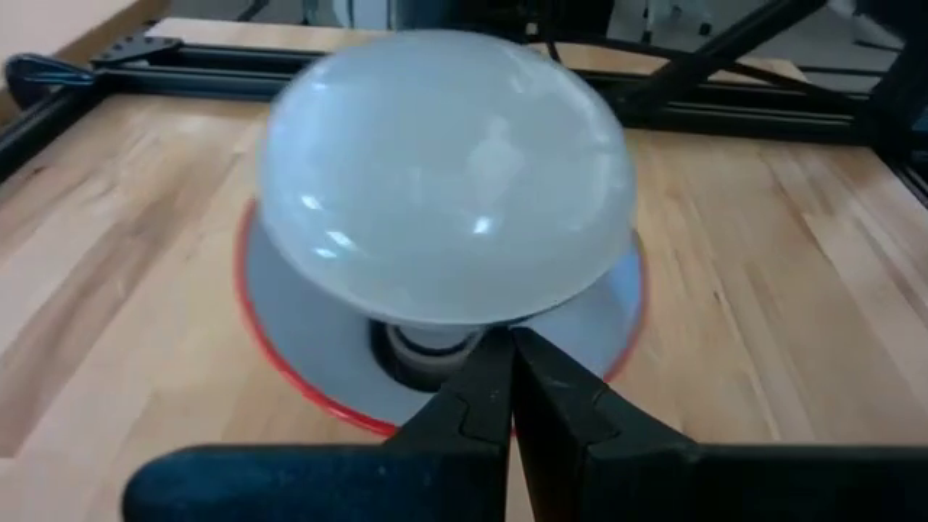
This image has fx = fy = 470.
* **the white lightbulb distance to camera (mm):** 106
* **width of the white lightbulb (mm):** 90
